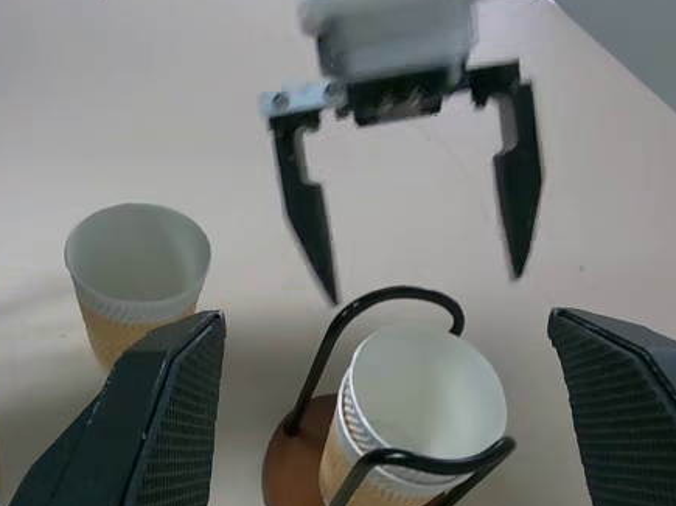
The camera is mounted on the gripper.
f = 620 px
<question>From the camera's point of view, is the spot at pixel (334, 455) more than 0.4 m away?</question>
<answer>No</answer>
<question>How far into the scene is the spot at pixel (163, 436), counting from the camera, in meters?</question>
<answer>It's about 0.069 m away.</answer>
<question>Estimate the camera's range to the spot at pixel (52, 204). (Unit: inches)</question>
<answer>Depth: 17.1 in.</answer>
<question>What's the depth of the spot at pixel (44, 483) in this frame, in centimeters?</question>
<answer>It's 6.2 cm away.</answer>
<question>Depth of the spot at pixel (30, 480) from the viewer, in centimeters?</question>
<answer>About 6.3 cm.</answer>
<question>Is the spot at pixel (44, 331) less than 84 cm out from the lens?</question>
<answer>Yes</answer>
